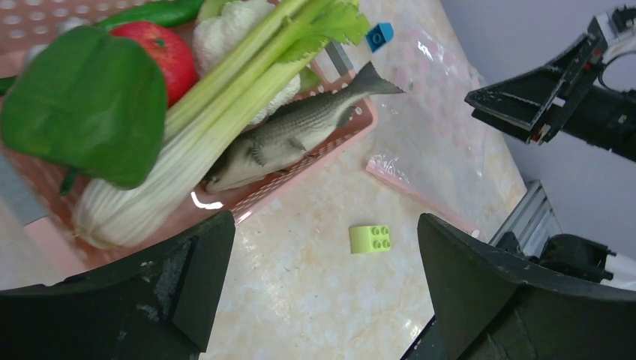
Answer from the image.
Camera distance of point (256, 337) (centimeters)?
About 30.6 centimeters from the camera.

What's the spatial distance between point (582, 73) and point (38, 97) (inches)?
I'd say 17.8 inches.

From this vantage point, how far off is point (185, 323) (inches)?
Somewhere near 3.9 inches.

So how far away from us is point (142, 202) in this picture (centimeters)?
22.7 centimeters, roughly.

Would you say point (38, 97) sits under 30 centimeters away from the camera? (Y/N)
Y

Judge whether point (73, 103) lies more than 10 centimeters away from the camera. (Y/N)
Y

